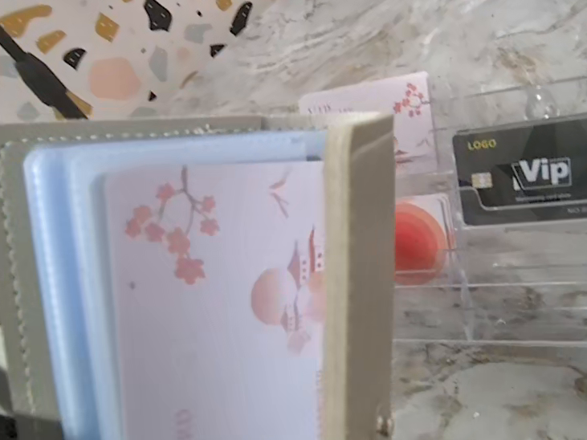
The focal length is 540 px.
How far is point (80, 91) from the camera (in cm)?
65.5
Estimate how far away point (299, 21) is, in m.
0.644
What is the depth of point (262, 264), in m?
0.113
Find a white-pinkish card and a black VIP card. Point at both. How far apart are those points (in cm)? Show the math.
White-pinkish card: pixel (214, 237), depth ≈ 10.8 cm
Black VIP card: pixel (552, 170), depth ≈ 29.8 cm
Gap in the image plane ≈ 14.7 cm
Depth gap = 29.8 - 10.8 = 19.0 cm
Distance = sqrt(gap in the image plane^2 + depth gap^2) = sqrt(14.7^2 + 19.0^2) = 24.0 cm
